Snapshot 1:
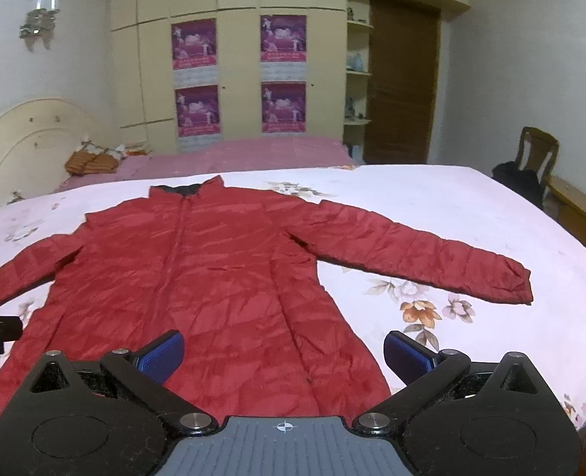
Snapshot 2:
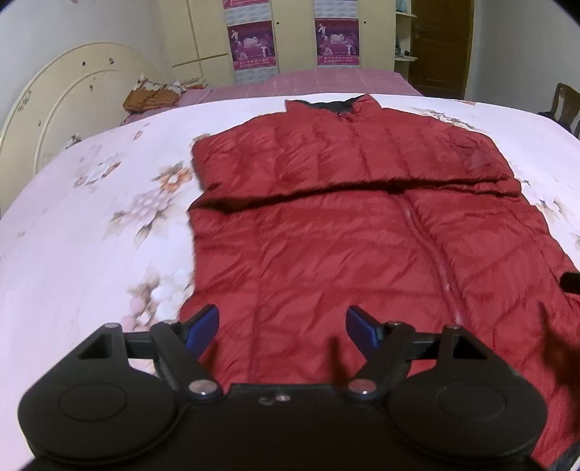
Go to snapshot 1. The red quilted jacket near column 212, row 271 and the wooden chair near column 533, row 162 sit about 2.4 m from each other.
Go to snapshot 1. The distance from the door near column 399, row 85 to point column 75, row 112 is 3.0 m.
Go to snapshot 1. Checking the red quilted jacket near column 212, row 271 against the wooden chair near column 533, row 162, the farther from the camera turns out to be the wooden chair.
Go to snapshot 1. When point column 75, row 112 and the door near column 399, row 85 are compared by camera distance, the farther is the door near column 399, row 85.
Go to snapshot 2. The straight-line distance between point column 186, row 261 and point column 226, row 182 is 0.1 m.
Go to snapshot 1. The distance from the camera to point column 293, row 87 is 2.4 m.
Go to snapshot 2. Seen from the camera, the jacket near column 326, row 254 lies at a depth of 0.2 m.
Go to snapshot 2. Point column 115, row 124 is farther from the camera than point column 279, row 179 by 1.0 m.
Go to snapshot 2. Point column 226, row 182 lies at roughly 0.3 m from the camera.
